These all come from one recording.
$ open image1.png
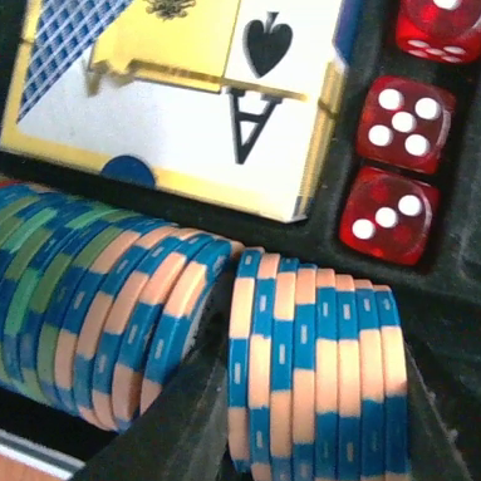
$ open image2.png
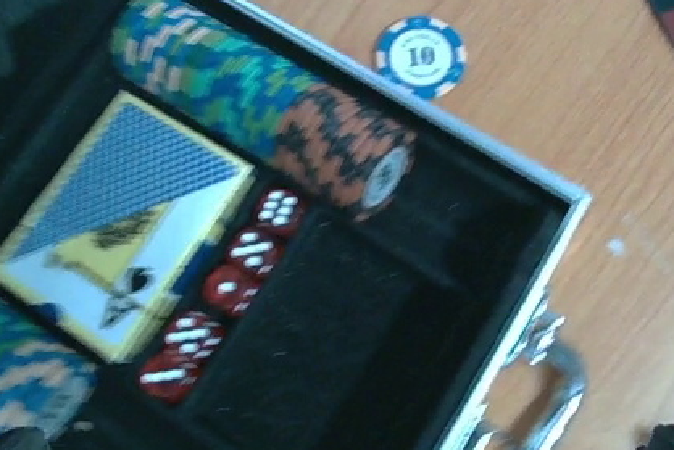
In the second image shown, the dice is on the left.
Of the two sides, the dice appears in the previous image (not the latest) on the right.
